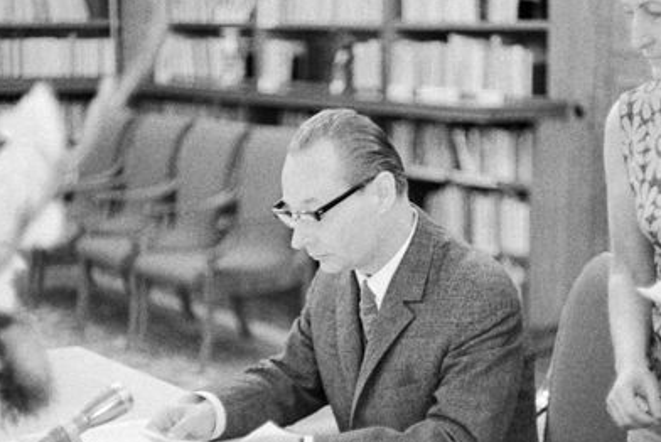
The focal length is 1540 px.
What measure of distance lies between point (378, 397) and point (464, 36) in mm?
5130

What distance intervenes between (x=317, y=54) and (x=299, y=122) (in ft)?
1.83

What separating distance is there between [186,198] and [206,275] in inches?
37.8

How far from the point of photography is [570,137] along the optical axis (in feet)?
21.5

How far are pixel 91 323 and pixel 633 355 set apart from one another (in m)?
5.63

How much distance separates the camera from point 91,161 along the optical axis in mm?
8048

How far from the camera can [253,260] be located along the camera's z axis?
6.47 metres

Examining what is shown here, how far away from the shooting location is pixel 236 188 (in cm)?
691

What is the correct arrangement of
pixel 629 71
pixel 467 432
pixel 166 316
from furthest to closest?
1. pixel 166 316
2. pixel 629 71
3. pixel 467 432

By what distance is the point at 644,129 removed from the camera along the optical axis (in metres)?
2.36

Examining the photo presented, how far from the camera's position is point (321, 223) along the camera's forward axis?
7.65 feet

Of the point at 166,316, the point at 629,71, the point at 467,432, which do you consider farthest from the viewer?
the point at 166,316

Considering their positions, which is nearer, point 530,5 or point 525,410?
point 525,410

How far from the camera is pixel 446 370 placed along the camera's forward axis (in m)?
2.32

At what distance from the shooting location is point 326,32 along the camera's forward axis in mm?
8530

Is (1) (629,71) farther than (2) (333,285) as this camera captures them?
Yes

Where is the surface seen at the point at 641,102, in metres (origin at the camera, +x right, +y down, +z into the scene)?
(0.49, -0.19, 2.38)

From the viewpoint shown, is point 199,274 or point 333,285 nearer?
point 333,285

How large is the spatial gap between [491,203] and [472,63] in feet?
2.17

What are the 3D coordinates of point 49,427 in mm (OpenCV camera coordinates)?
(-461, 339, 2545)

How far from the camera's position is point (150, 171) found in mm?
7733

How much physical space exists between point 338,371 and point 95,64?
736 cm

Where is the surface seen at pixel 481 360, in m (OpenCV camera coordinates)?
(0.23, 0.21, 2.29)
